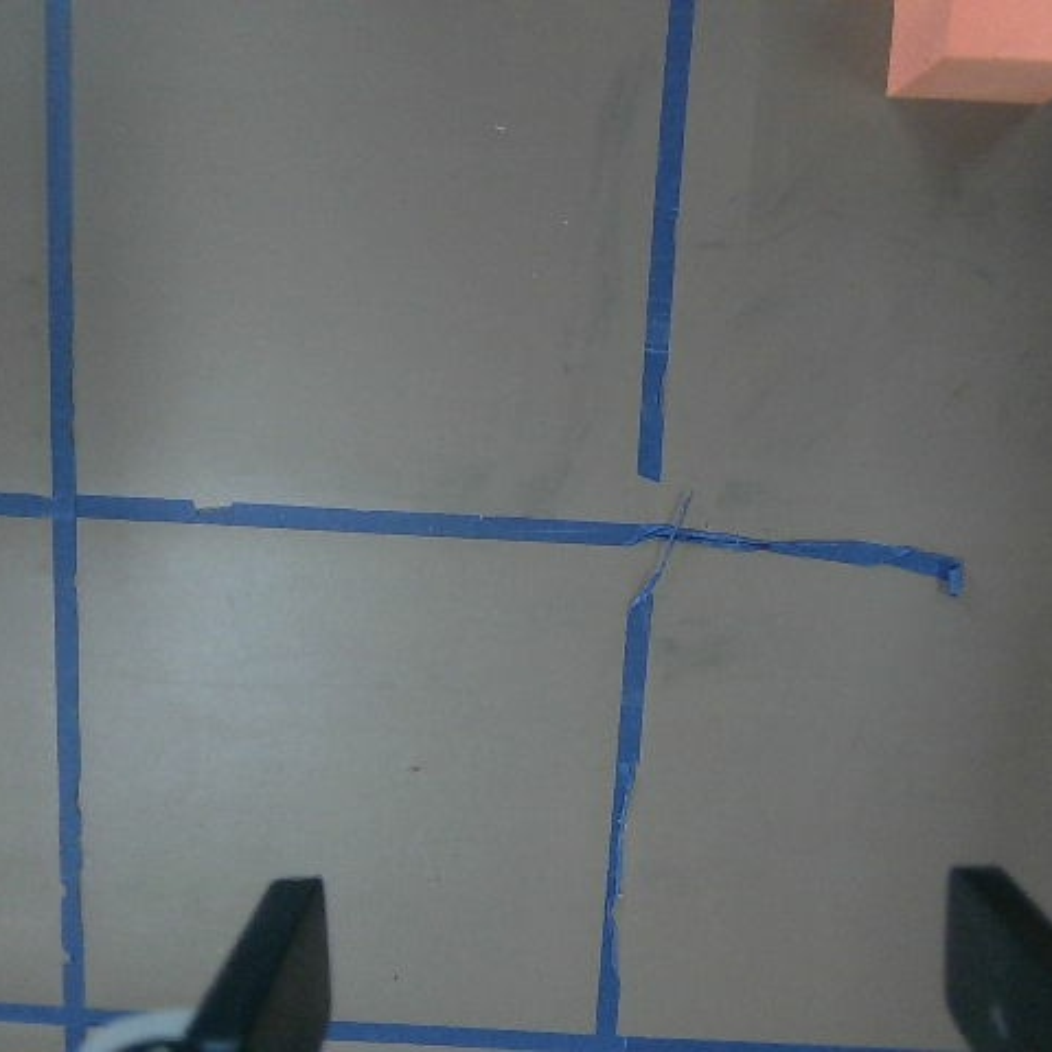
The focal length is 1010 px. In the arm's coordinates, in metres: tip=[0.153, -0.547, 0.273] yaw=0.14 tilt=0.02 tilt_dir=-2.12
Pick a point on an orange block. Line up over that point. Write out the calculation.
Orange block: at (956, 49)
Spot straight below the gripper: (591, 593)
Error right in the image ≈ 0.123 m
Error up in the image ≈ 0.198 m
Image right, in the arm's axes = (cos(yaw), sin(yaw)) = (cos(0.14), sin(0.14)) = (0.990, 0.140)
Image up, in the arm's axes = (-sin(yaw), cos(yaw)) = (-0.140, 0.990)
Move = error right · image right + error up · image up = 0.123 · (0.990, 0.140) + 0.198 · (-0.140, 0.990) = (0.094, 0.213) m
New position = tip + move = (0.153, -0.547) + (0.094, 0.213) = (0.247, -0.334) m
Distance to move = √(0.094² + 0.213²) = 0.233 m
Already lined up (within 0.02 m)? 0.233 ≥ 0.02, so no
